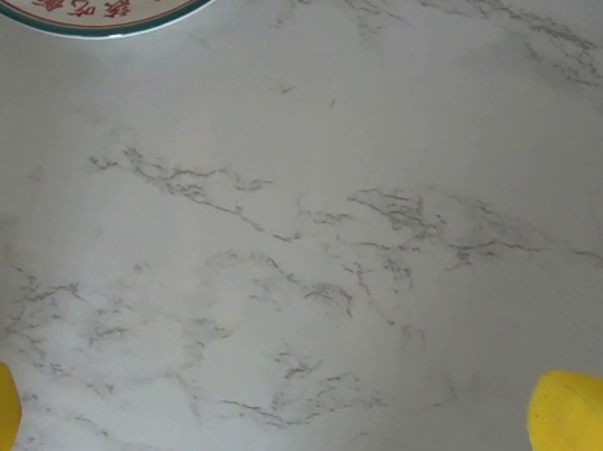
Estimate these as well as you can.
### Give the depth of the spot at 492,386 relative to the camera.
10 in.

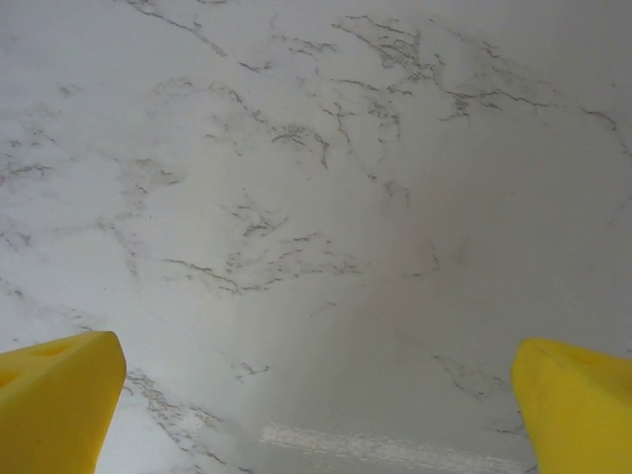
### Give the depth of the spot at 20,332 relative to the camera.
6 in.

